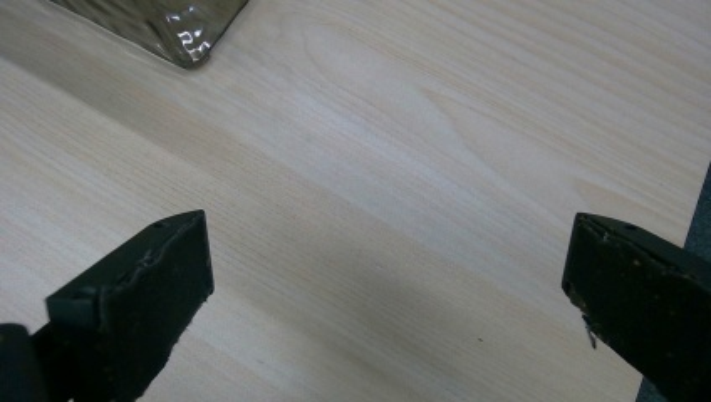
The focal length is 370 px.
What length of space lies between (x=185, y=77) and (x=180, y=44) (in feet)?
0.051

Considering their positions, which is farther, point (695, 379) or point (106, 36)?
point (106, 36)

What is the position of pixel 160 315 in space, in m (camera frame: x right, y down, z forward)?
(-0.038, 0.022, 0.070)

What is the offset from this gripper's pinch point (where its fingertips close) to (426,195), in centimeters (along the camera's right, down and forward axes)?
(2.5, -0.9, 6.1)

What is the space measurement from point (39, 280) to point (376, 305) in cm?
14.4

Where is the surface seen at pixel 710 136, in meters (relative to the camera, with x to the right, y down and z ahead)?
(0.186, -0.034, 0.190)

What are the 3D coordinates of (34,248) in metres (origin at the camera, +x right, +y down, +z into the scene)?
(-0.138, 0.021, 0.156)

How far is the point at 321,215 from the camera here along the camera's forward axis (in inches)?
6.61

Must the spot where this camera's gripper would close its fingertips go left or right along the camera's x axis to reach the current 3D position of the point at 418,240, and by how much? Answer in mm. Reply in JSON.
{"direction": "right", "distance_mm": 20}

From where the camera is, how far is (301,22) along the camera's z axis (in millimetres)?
191

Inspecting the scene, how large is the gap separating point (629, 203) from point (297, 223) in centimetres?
16.3

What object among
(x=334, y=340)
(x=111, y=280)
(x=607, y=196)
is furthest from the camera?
(x=607, y=196)

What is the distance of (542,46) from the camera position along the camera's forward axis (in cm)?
19.7

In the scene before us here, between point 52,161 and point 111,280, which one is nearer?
point 111,280

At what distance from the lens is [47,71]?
176 mm

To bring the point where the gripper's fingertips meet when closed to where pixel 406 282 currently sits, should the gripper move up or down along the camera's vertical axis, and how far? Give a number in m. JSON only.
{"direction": "down", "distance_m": 0.030}

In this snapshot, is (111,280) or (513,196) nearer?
(111,280)

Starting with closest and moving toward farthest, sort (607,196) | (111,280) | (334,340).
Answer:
(111,280) → (334,340) → (607,196)

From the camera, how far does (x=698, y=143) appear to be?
0.620 feet

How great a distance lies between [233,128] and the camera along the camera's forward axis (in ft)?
0.573

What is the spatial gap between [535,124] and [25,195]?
0.243 m

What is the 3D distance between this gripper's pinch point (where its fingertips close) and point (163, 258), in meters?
0.062

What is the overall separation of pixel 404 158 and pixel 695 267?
0.123m

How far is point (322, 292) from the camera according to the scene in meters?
0.160

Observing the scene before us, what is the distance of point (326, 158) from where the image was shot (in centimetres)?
17.4

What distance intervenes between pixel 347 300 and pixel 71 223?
0.415 feet

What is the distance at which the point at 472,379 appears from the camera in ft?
0.512
